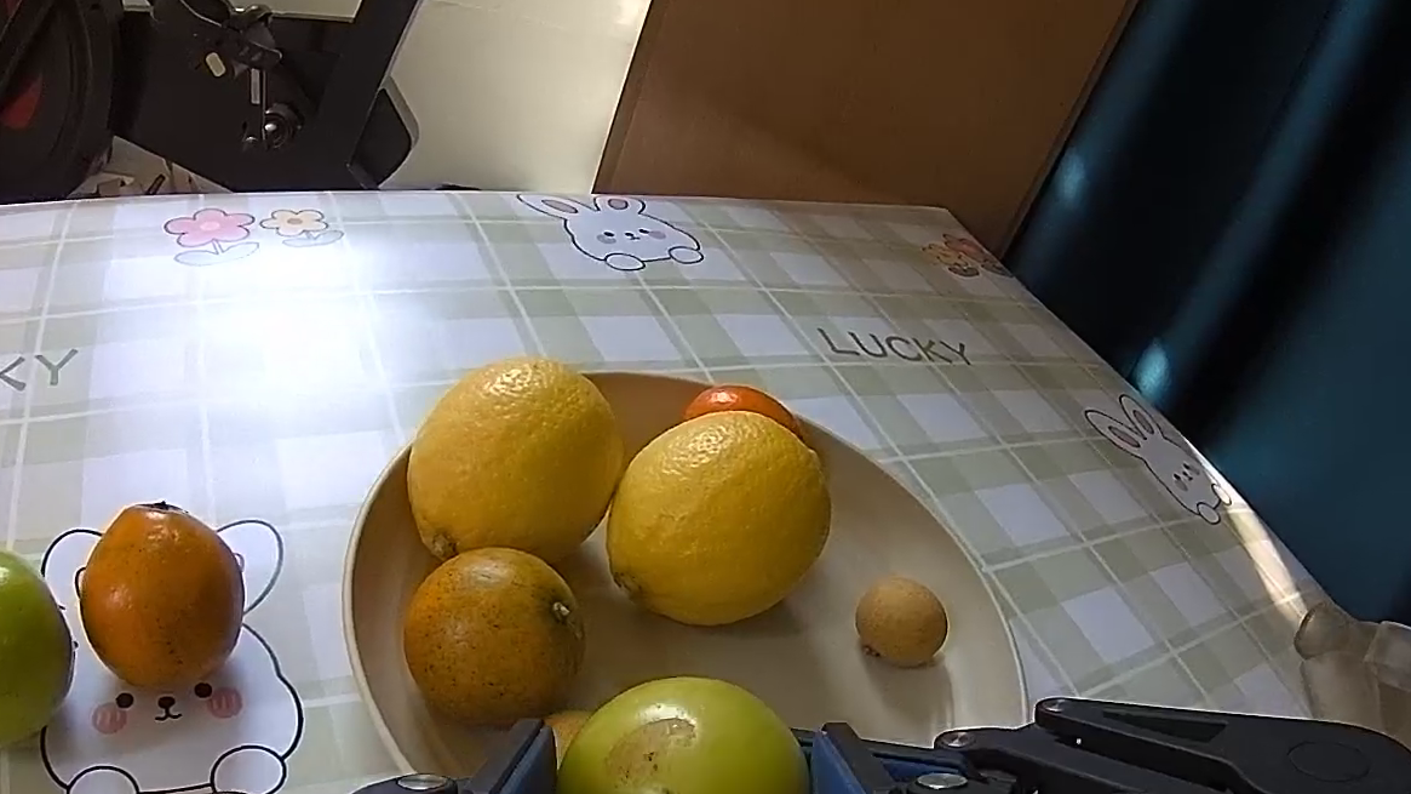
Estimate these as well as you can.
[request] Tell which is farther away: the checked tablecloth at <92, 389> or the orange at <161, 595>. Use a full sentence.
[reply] From the camera's viewpoint, the farther of the checked tablecloth at <92, 389> and the orange at <161, 595> is the checked tablecloth.
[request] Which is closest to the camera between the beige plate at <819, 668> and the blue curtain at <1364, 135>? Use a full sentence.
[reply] For the beige plate at <819, 668> versus the blue curtain at <1364, 135>, closer to the camera is the beige plate.
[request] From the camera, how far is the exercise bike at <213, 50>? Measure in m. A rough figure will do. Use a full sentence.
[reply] In camera coordinates, the exercise bike at <213, 50> has a depth of 0.66 m.
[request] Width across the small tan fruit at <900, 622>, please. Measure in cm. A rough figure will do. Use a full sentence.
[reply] The physical width of the small tan fruit at <900, 622> comes out to 3 cm.
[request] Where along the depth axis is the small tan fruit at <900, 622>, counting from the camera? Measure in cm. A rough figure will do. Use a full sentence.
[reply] The small tan fruit at <900, 622> lies at roughly 26 cm from the camera.
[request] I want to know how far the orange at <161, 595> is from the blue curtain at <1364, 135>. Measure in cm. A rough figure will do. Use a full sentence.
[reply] The actual distance between the orange at <161, 595> and the blue curtain at <1364, 135> is close to 65 cm.
